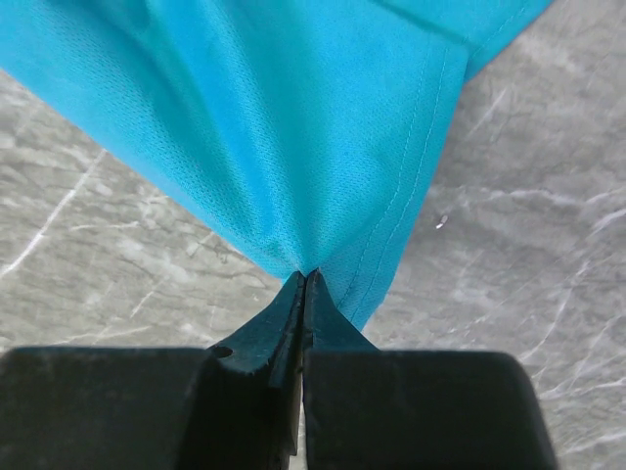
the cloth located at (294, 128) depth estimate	177 millimetres
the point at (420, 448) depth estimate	29 millimetres
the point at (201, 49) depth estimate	173 millimetres
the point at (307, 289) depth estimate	124 millimetres
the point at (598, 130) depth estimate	193 millimetres
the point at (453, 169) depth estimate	207 millimetres
